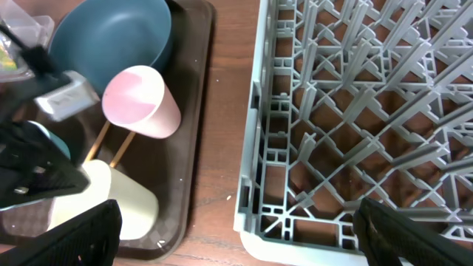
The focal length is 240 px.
Query: From the wrist camera's view, which side of the pale whitish cup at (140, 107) faces toward the gripper: left or right?
Result: right
Query: Would you disagree or agree with calling it a mistake to say the pale whitish cup is right of the gripper from the camera's view?
Result: agree
